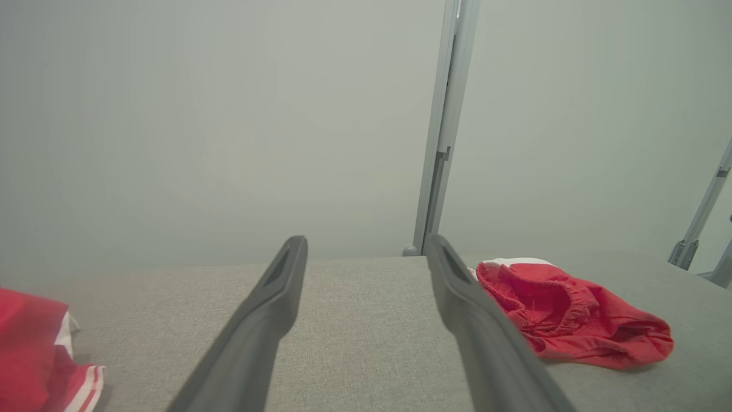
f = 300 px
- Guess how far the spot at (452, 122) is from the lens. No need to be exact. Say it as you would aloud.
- Six hundred ninety-one millimetres.
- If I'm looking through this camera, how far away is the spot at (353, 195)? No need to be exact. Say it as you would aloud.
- Six hundred ninety-two millimetres.
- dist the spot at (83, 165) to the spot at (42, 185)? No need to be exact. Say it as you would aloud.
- Eighty-seven millimetres.
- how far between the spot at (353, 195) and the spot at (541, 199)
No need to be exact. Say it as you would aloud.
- Five hundred eleven millimetres.
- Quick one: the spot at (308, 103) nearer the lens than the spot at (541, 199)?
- Yep.
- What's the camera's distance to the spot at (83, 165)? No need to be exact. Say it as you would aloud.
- Five hundred forty-five millimetres.
